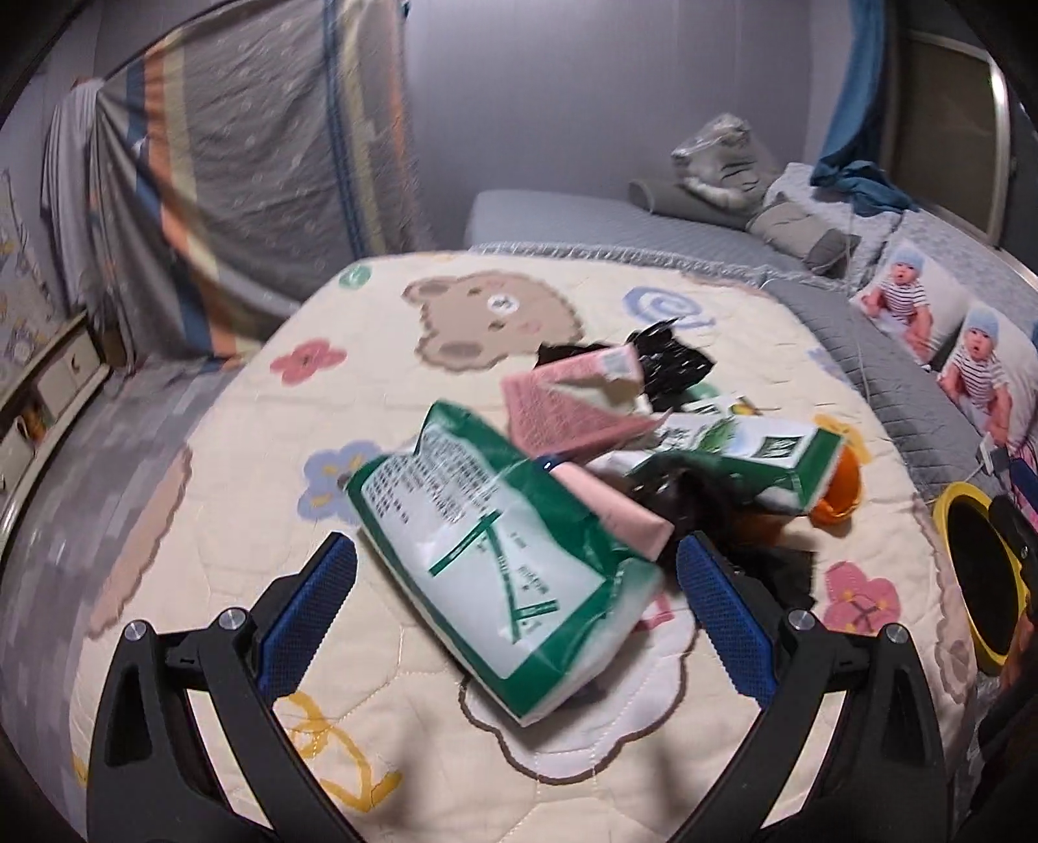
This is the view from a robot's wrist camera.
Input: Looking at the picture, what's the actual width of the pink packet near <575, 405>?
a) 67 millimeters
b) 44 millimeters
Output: a
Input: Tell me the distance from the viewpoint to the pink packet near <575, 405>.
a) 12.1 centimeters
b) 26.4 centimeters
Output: b
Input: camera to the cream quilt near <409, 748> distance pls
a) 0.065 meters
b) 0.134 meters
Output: b
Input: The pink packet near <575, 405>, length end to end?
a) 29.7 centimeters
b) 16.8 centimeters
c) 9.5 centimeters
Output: c
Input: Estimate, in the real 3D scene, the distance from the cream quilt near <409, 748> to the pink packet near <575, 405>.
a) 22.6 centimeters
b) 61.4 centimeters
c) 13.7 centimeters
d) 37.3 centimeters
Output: a
